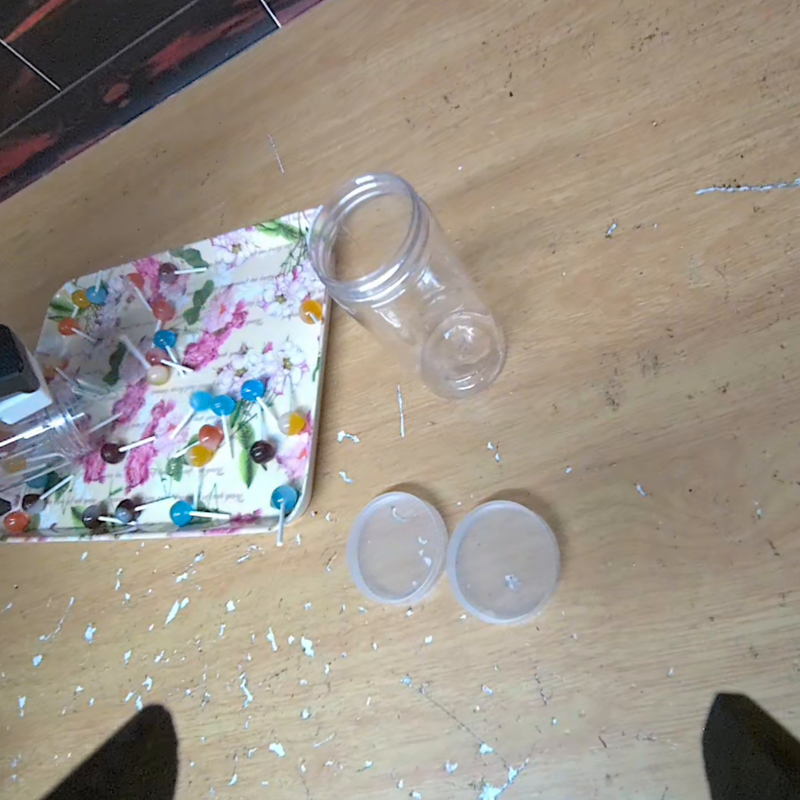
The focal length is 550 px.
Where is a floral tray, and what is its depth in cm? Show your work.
Location: (271, 287)
Edge pixels: (151, 256), (162, 538)
Span in pixels = √((162 - 151)² + (538 - 256)²) = 282 px
Real span ≈ 22.0 cm
Depth = focal length · real span / span in pixels = 550 · 22.0 / 282 = 42.9 cm
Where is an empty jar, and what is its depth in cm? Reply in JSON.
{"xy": [406, 287], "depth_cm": 22.3}
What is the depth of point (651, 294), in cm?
28.8
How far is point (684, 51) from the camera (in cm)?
32.7
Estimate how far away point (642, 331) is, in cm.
28.4
